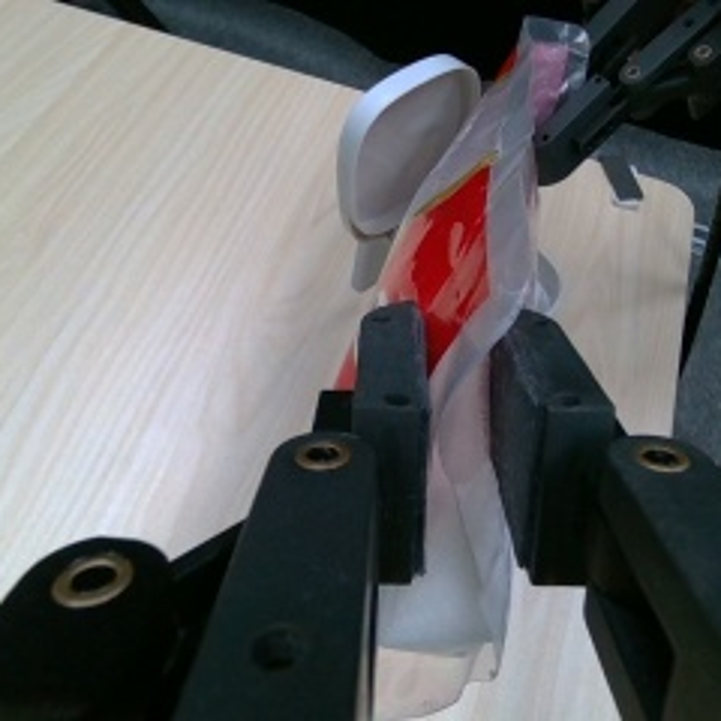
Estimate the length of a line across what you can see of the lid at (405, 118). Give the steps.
True span ≈ 7.7 cm
Edge pixels: (343, 215), (446, 56)
Apparent span = sqrt((446 - 343)^2 + (215 - 56)^2) = 189 px
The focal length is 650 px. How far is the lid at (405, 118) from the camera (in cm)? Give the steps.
Depth = focal length * true span / apparent span = 650 * 7.7 / 189 = 26.5 cm
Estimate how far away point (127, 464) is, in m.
0.350
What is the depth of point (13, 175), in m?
0.438
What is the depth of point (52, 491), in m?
0.339
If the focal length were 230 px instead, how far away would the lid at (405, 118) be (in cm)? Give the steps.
Depth = focal length * true span / apparent span = 230 * 7.7 / 189 = 9.4 cm
